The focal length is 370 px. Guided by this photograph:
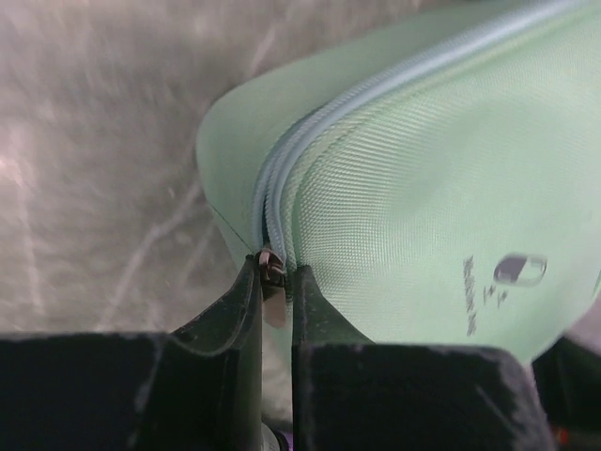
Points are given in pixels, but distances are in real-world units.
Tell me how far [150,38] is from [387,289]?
15.4 cm

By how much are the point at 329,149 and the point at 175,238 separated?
0.124 m

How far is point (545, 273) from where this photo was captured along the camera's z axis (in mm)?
219

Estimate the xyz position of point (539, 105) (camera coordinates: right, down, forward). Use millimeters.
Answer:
(105, -53, 159)

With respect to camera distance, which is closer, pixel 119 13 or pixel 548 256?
pixel 119 13

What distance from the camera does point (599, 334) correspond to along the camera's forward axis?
2.092 ft

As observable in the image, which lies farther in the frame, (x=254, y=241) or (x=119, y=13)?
(x=119, y=13)

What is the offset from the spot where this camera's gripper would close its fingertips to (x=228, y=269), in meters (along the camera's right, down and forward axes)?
(-0.039, 0.009, 0.085)

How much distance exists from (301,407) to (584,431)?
348 mm

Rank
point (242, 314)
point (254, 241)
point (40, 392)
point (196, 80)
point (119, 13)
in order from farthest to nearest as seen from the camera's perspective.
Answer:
point (196, 80) → point (119, 13) → point (254, 241) → point (242, 314) → point (40, 392)

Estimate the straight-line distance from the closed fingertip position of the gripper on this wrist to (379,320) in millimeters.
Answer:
52

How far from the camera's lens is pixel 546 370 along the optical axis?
0.997 ft

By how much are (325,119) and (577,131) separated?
0.142 meters

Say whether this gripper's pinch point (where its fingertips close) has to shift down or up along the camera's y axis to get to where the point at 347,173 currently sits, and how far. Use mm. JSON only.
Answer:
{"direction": "up", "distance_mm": 36}

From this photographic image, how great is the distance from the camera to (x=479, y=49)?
13.2 cm

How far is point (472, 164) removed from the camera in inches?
6.09

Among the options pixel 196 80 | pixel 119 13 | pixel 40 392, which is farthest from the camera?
pixel 196 80

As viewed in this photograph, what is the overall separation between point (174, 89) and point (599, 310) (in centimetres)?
70.9

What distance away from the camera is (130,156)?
0.180m

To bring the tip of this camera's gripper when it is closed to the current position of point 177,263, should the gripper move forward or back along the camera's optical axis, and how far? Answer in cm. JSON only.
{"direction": "forward", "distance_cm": 6.7}

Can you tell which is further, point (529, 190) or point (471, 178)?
point (529, 190)

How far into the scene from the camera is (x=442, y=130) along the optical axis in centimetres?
13.9

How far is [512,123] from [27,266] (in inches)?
9.27

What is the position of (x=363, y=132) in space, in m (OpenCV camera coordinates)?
(0.022, -0.032, 0.123)

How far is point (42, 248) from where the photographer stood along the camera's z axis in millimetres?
180

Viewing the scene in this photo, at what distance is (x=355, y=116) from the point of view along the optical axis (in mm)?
120

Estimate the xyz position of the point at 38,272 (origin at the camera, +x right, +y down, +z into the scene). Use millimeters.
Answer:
(-131, 23, 184)
